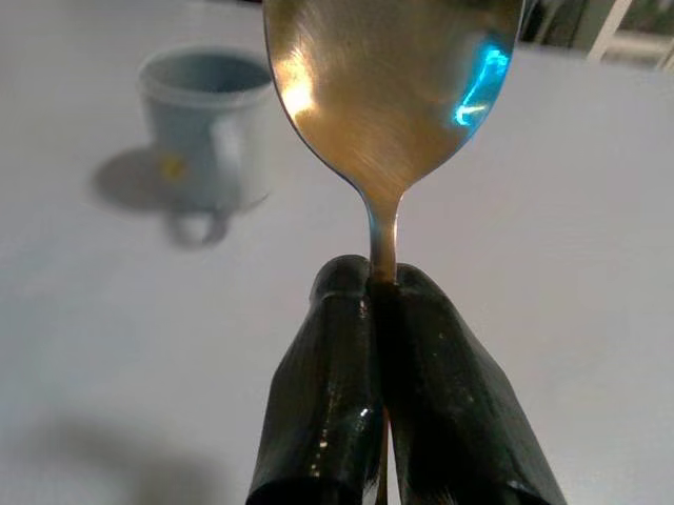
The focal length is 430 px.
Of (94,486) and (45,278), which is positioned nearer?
(94,486)

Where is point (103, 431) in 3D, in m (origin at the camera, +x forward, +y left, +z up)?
(0.169, 0.091, -0.073)

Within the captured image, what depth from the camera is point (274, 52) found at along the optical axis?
10.1 centimetres

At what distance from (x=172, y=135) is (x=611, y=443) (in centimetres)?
25.4

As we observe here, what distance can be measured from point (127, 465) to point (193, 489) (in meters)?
0.027

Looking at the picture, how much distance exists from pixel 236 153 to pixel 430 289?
0.178 m

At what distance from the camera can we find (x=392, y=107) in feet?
0.336

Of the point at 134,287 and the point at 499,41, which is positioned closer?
the point at 499,41

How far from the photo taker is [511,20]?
0.337ft

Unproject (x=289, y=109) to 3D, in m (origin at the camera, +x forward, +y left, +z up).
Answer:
(0.103, 0.011, 0.033)

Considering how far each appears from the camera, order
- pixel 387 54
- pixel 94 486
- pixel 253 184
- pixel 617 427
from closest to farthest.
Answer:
1. pixel 387 54
2. pixel 94 486
3. pixel 617 427
4. pixel 253 184

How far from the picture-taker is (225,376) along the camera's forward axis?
19.1 cm

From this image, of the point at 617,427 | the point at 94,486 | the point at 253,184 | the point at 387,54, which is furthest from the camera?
the point at 253,184

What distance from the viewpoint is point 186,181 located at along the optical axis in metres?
0.241

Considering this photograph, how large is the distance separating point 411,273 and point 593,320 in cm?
19.5

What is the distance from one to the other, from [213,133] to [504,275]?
18.6 cm

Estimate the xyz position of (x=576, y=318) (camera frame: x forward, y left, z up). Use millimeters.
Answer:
(238, -136, -40)

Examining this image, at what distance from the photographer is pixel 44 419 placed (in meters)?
0.170

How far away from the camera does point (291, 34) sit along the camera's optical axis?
10.0 centimetres

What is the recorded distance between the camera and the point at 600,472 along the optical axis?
0.578 ft

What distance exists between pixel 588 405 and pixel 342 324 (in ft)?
0.608

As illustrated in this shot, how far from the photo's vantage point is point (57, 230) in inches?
9.74

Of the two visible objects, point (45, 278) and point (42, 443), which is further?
point (45, 278)
